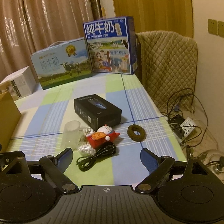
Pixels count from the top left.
I need the actual distance from the black box at pixel 97,110 to the tabletop at pixel 51,110, not the on-screen one.
Answer:
23.1 centimeters
i need the depth for the black box at pixel 97,110
Answer:
32.5 centimeters
Depth reading at point 2,116?
Answer:
33.0 centimeters
The red toy at pixel 102,136 and the tabletop at pixel 51,110: which of them is farther from the lens?
Answer:
the tabletop
depth of point 181,24
Answer:
56.4 centimeters
How far apart are the red toy at pixel 102,136 and point 149,99 in real space, point to point?
Answer:
23.9 centimeters
between point 92,121 and point 113,29 which is further from camera
Answer:
point 113,29
Need depth of point 149,99 from the camera.
Answer:
42.8 centimeters
